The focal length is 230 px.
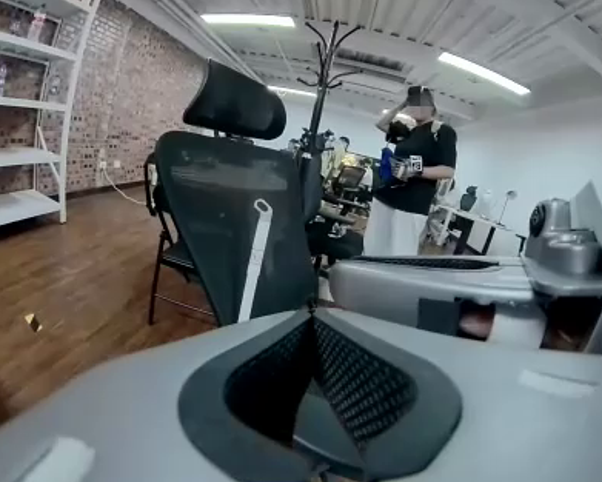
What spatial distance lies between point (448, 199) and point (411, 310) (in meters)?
4.753

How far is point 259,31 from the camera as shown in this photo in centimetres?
280.9

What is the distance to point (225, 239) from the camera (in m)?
0.482

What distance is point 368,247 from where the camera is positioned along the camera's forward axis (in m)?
1.679

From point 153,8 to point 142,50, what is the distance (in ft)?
1.870

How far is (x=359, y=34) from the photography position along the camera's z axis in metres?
2.395

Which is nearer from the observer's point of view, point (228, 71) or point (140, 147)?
point (228, 71)

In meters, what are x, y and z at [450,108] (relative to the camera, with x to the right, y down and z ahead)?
(3.156, -2.668, 3.827)

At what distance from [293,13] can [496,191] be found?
170.77 inches

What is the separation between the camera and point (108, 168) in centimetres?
235.8

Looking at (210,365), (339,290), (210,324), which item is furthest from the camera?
(210,324)

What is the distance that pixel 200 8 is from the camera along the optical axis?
2.332m

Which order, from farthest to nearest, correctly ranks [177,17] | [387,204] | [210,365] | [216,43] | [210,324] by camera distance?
[216,43] → [177,17] → [387,204] → [210,324] → [210,365]

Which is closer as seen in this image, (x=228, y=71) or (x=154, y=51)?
(x=228, y=71)

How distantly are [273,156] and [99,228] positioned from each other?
1984 millimetres

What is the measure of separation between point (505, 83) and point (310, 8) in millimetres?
2616

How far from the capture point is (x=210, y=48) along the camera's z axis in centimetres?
303.4

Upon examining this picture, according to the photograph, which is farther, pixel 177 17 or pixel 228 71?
pixel 177 17

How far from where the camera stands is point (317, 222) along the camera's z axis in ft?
5.100

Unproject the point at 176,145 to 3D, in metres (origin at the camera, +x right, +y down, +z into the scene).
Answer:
(-0.238, -0.174, 0.384)

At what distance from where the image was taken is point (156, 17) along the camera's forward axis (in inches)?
72.99

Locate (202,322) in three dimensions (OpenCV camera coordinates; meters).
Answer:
(-0.538, 0.461, 1.228)

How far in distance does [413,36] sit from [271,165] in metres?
3.340
